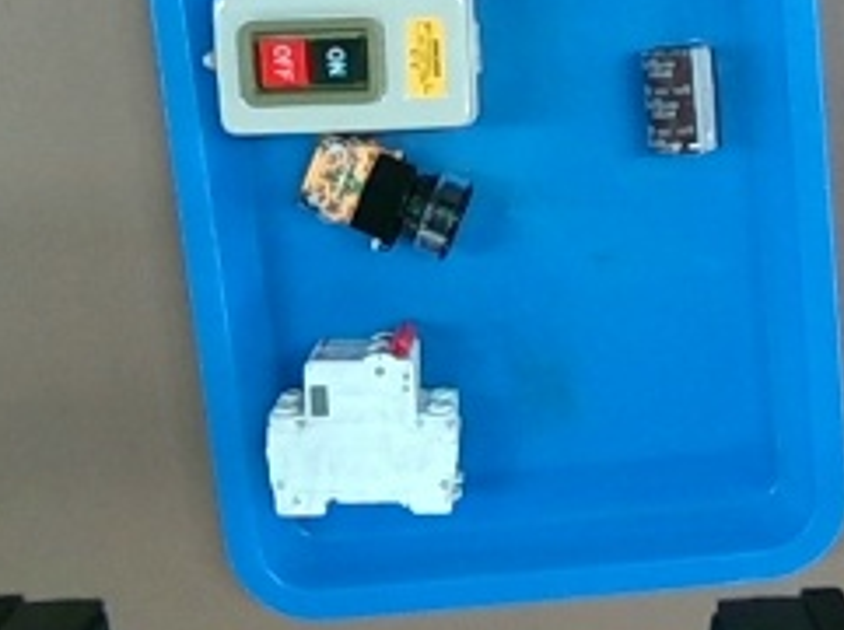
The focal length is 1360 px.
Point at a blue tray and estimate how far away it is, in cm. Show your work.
Location: (632, 306)
Endpoints: (182, 232), (826, 169)
Span in pixels = √((826 − 182)² + (232 − 169)²) = 647 px
Physical span ≈ 26.0 cm
Distance = focal length × physical span ÷ span in pixels = 1360 × 26.0 ÷ 647 = 54.7 cm
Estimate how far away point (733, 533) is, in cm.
57.2
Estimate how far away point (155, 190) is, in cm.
57.7
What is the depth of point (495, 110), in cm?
56.8
